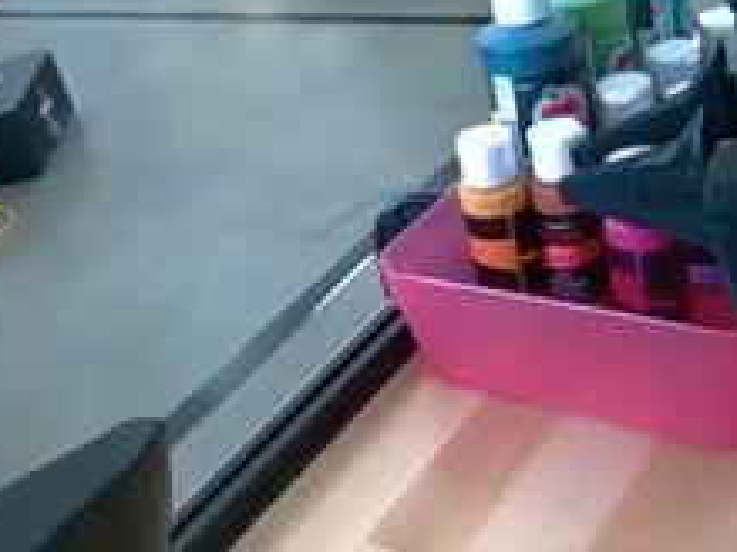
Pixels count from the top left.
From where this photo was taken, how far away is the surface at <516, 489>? about 45.5 centimeters
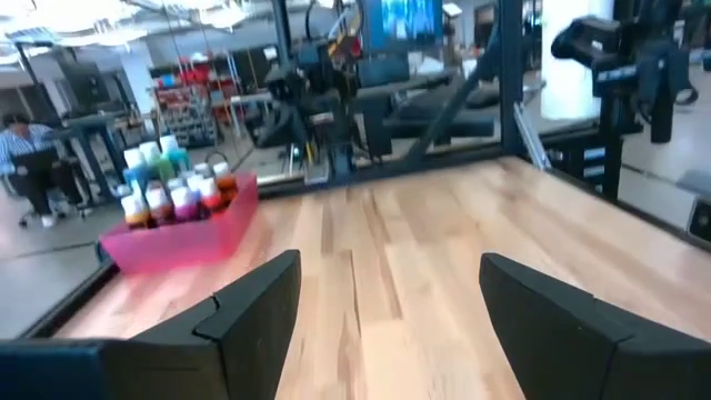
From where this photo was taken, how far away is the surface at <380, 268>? about 37.4 centimeters
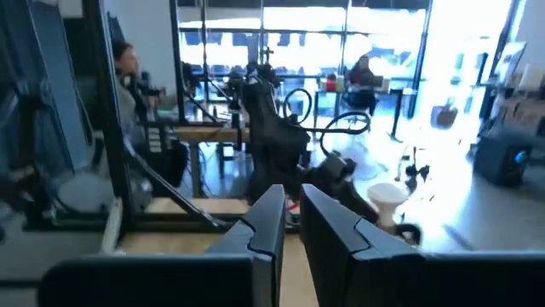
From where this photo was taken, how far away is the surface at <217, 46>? about 360.8 centimeters
